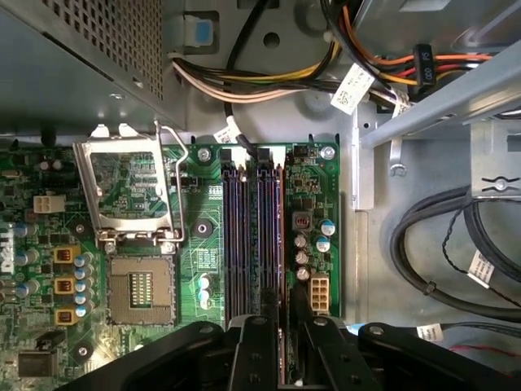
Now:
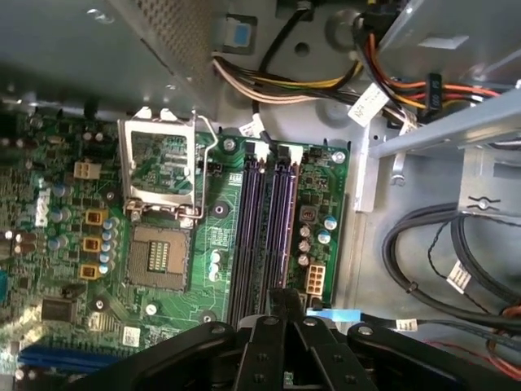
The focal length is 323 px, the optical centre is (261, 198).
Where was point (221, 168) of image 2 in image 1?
[198, 181]
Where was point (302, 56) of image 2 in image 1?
[272, 47]
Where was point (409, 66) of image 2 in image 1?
[392, 39]
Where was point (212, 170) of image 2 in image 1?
[187, 186]
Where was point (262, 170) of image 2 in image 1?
[244, 178]
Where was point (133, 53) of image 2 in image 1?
[45, 55]
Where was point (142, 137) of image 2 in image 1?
[106, 159]
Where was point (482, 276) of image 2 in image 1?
[506, 265]
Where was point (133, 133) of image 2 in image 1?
[93, 155]
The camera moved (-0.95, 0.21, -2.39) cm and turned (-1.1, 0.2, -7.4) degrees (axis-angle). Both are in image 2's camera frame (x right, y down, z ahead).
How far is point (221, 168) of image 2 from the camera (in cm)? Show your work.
Same point in image 1: (198, 181)
Lens distortion: small
Without the rotation = (198, 181) rotated by (1.1, -0.2, 7.4) degrees = (200, 167)
Shift in x = 200 - 221 = -21 px
Pixels from centre = 200 - 261 = -61 px
Depth = (focal length * move right - pixels from centre * move ahead) / shift = (323 * (-0.95) - (-61) * (-2.39)) / (-21) = (-306.85 - 145.79) / (-21) = -452.64 / (-21) = 21.6 cm
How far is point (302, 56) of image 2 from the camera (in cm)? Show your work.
Same point in image 1: (272, 47)
Lens distortion: small
Without the rotation = (272, 47) rotated by (1.1, -0.2, 7.4) degrees = (291, 42)
Shift in y = 42 - 56 = -14 px
Pixels from centre = 42 - 198 = -156 px
Depth = (focal length * move down - pixels from centre * move ahead) / shift = (323 * 0.21 - (-156) * (-2.39)) / (-14) = (67.83 - 372.84) / (-14) = -305.01 / (-14) = 21.8 cm
